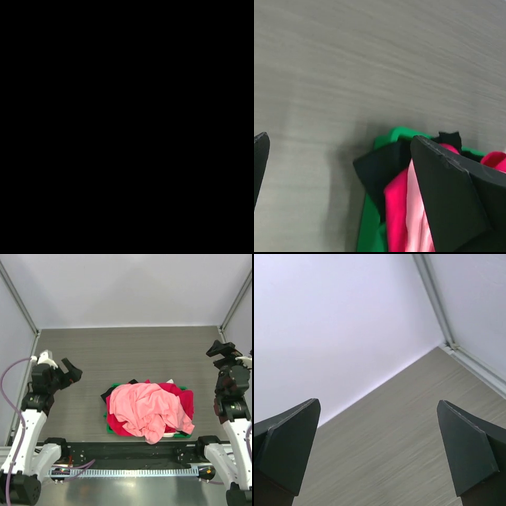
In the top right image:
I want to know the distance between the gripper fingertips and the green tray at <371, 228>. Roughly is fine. 10 inches
